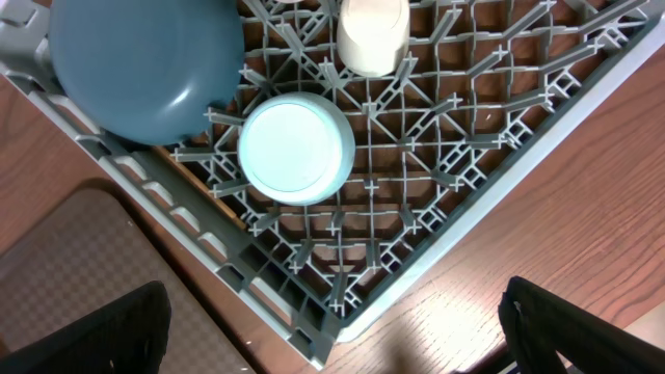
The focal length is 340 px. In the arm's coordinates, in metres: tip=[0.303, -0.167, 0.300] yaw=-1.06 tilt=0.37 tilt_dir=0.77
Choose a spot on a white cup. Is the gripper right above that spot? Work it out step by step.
White cup: at (296, 145)
Spot straight below the gripper: (356, 197)
Offset right in the image ≈ -0.053 m
Offset up in the image ≈ 0.056 m
Image right, in the arm's axes = (cos(yaw), sin(yaw)) = (cos(-1.06), sin(-1.06)) = (0.489, -0.872)
Image up, in the arm's axes = (-sin(yaw), cos(yaw)) = (0.872, 0.489)
Move = offset right × image right + offset up × image up = -0.053 × (0.489, -0.872) + 0.056 × (0.872, 0.489) = (0.023, 0.074) m
Goal = tip + move = (0.303, -0.167) + (0.023, 0.074) = (0.326, -0.093) m
Length of the move = √(0.023² + 0.074²) = 0.077 m
Lined up (within 0.02 m)? 0.077 ≥ 0.02, so no
